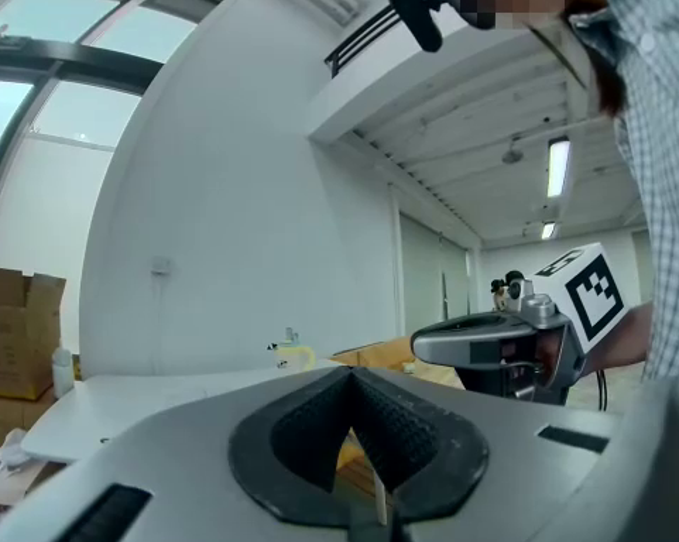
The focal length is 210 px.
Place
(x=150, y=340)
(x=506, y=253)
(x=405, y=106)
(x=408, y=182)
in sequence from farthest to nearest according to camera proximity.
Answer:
(x=506, y=253)
(x=408, y=182)
(x=405, y=106)
(x=150, y=340)

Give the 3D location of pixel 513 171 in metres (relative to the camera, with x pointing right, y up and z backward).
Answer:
(1.995, 1.144, -1.902)

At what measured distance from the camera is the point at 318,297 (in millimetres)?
1437

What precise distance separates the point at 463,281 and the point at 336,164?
3.723 metres

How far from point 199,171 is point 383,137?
1.537 m

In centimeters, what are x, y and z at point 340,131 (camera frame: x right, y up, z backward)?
(0.7, 108.4, -148.3)

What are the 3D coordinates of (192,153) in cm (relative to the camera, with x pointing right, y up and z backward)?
(-80.5, 64.0, -94.6)

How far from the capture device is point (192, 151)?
3.099 feet

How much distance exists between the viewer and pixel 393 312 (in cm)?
199.4

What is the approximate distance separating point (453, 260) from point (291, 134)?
11.522ft

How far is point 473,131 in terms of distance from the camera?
4.901 ft

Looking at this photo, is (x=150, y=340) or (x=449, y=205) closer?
(x=150, y=340)

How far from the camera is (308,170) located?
1.465 meters

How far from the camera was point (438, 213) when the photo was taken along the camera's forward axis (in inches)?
106.84

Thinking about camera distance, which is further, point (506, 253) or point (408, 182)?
point (506, 253)

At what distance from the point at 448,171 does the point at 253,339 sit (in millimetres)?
2487

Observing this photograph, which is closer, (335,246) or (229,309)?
(229,309)

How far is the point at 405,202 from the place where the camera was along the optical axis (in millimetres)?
2444

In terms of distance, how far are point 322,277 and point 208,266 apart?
2.413 feet

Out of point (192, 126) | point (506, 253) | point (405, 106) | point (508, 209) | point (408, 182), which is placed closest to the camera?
point (192, 126)

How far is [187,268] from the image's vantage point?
0.923 meters

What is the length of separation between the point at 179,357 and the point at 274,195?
1.051m

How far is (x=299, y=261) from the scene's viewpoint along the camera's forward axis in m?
1.363
